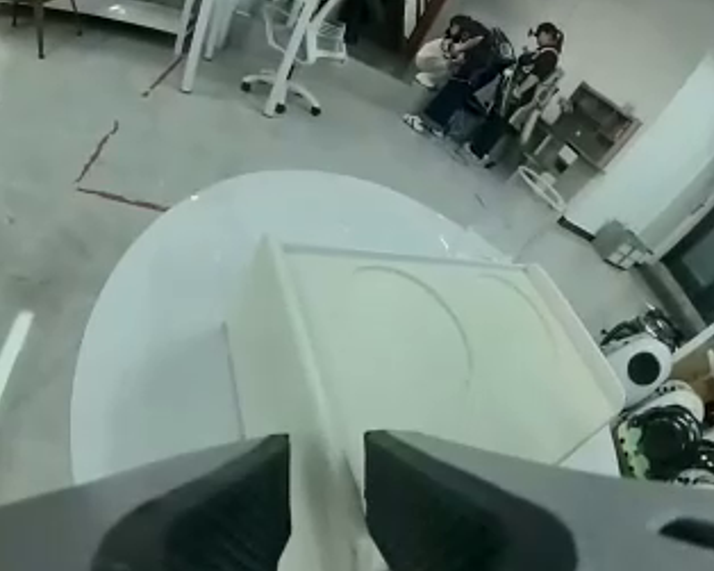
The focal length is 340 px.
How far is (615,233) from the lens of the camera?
11.374 ft

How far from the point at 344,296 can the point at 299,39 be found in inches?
75.55

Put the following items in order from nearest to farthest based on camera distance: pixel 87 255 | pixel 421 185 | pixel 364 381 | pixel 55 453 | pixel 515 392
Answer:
1. pixel 364 381
2. pixel 515 392
3. pixel 55 453
4. pixel 87 255
5. pixel 421 185

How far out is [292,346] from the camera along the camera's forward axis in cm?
13.1

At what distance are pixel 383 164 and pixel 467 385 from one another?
2.157 metres

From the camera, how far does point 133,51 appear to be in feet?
5.463

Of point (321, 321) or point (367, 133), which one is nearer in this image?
point (321, 321)

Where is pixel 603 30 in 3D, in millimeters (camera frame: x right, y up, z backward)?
(2859, 2793, -2896)

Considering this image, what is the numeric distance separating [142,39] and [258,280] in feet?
9.200

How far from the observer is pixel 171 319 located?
18.8 centimetres

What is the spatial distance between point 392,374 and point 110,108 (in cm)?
181.7

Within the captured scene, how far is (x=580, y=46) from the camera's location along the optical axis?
3.154m

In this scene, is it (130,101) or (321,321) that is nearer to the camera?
(321,321)

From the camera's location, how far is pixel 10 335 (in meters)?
0.599

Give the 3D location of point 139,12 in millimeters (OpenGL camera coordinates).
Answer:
(-1535, 1985, -1770)

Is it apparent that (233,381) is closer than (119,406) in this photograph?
No

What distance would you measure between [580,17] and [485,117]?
1963mm

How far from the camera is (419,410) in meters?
0.146

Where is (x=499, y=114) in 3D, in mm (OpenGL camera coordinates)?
(1437, 1669, -3097)

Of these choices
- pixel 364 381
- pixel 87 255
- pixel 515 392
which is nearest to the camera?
pixel 364 381

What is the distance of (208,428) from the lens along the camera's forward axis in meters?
0.164

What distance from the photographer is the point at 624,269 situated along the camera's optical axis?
3.809 meters

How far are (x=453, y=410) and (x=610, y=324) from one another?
306.3 centimetres
